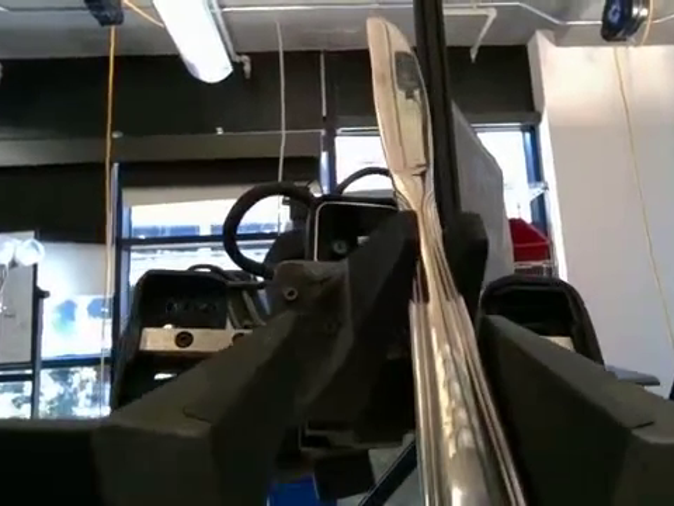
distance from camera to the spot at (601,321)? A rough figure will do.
245 cm.
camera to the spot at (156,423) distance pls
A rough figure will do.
6 cm.
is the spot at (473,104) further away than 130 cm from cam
Yes.
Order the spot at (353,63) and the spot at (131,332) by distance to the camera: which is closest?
The spot at (131,332).
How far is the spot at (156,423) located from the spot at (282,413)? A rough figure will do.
4 cm.
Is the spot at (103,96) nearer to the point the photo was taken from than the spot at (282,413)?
No.
